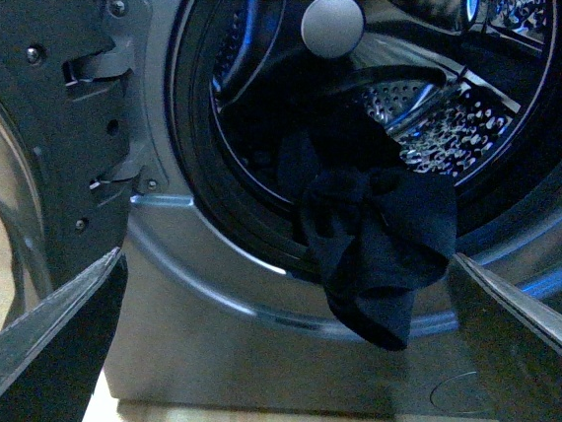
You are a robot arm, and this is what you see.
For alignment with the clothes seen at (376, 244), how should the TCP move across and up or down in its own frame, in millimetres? The gripper should go 117 millimeters to the right and 170 millimeters down.
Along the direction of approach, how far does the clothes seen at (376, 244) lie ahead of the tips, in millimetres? 227 millimeters forward.
